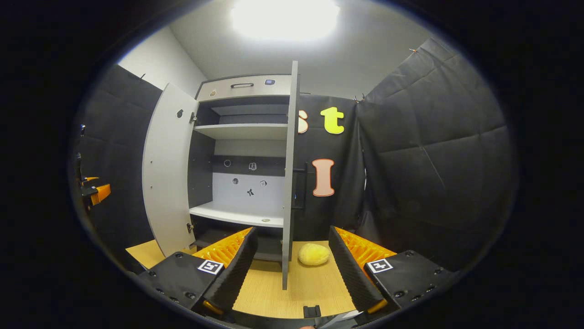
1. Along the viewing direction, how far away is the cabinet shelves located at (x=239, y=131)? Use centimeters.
The camera is separated from the cabinet shelves located at (x=239, y=131) by 62.3 cm.
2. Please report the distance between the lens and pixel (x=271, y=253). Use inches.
Seen from the camera, pixel (x=271, y=253) lies at a depth of 21.8 in.
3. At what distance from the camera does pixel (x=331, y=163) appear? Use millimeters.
In this image, the depth of pixel (x=331, y=163) is roughly 1068 mm.
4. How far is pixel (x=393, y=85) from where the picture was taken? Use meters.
Seen from the camera, pixel (x=393, y=85) lies at a depth of 0.616 m.
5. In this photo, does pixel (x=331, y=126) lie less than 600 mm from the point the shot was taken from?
no
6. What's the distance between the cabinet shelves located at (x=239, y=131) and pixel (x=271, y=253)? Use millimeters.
Measured in 3D, the distance from the cabinet shelves located at (x=239, y=131) to pixel (x=271, y=253) is 651 mm.
